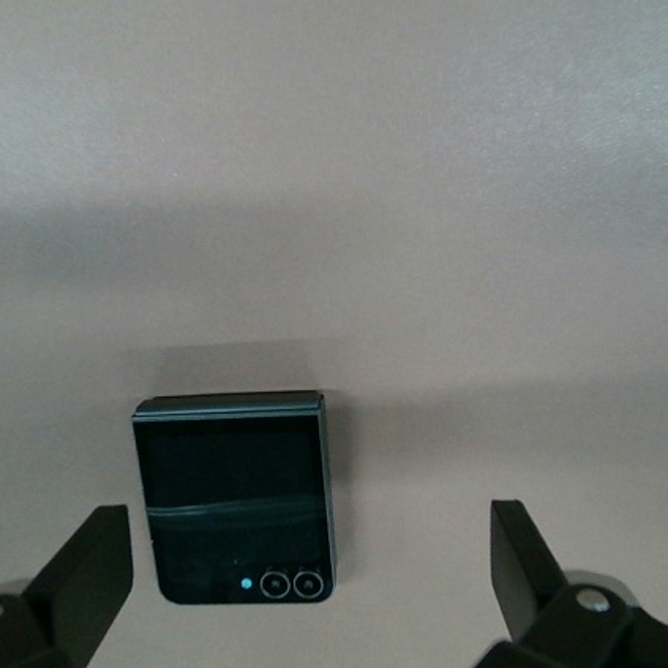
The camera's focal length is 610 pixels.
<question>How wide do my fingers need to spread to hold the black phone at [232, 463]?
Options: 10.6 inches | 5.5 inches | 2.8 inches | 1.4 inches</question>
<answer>2.8 inches</answer>
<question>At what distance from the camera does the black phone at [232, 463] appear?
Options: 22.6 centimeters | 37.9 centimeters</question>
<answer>22.6 centimeters</answer>
